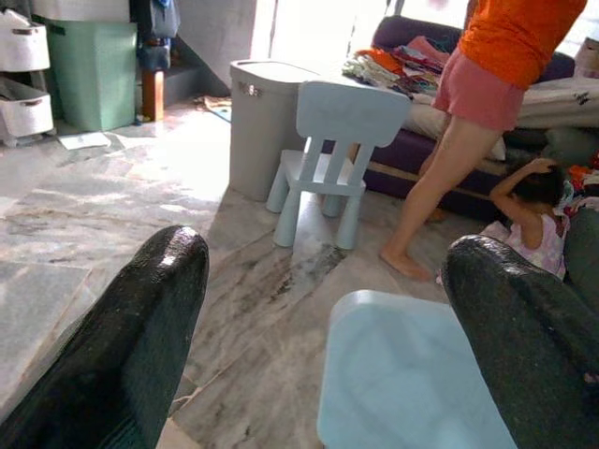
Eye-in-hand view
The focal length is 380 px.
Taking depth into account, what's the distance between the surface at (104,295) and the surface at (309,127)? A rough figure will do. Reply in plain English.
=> The distance separating the surface at (104,295) and the surface at (309,127) is roughly 125 centimeters.
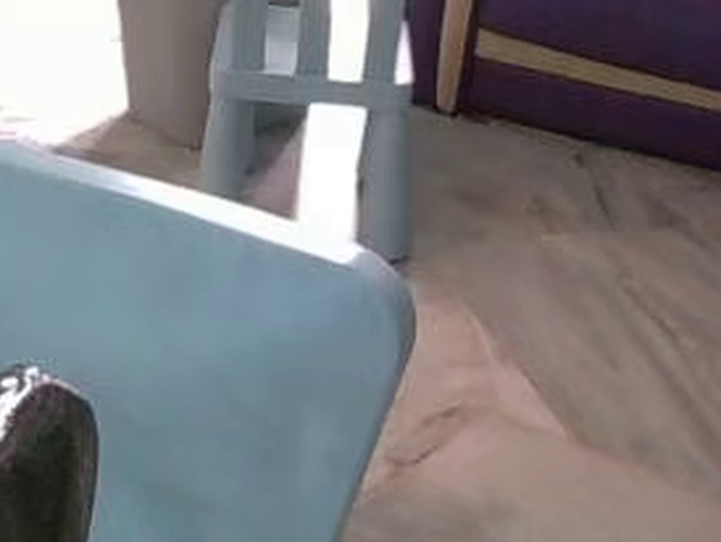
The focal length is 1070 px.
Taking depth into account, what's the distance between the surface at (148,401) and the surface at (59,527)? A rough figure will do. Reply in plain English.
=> The distance separating the surface at (148,401) and the surface at (59,527) is roughly 42 centimeters.
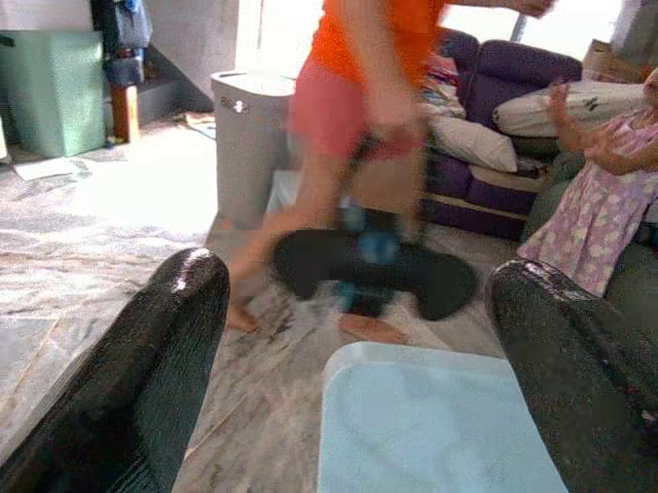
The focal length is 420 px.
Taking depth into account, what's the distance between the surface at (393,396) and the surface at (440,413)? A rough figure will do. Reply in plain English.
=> The distance separating the surface at (393,396) and the surface at (440,413) is roughly 4 centimeters.
